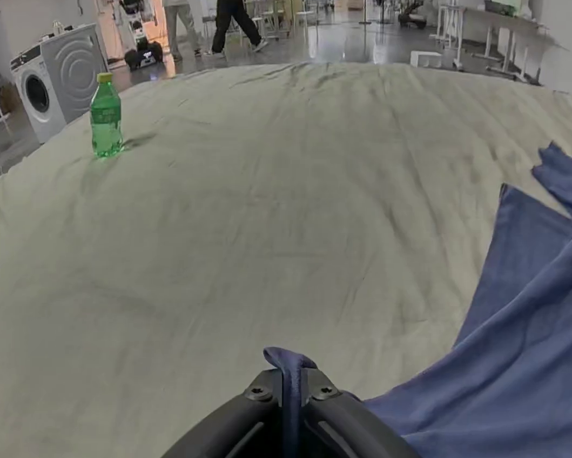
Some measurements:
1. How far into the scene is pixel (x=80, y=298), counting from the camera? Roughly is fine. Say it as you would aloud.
twenty-five centimetres
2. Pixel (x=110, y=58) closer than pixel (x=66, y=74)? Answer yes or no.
no
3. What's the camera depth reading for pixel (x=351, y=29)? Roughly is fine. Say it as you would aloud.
five hundred seven centimetres
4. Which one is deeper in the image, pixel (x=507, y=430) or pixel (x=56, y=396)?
pixel (x=56, y=396)
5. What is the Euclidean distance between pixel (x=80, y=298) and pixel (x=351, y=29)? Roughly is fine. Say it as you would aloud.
six hundred thirty-nine centimetres
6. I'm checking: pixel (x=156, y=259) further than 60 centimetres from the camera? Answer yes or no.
no
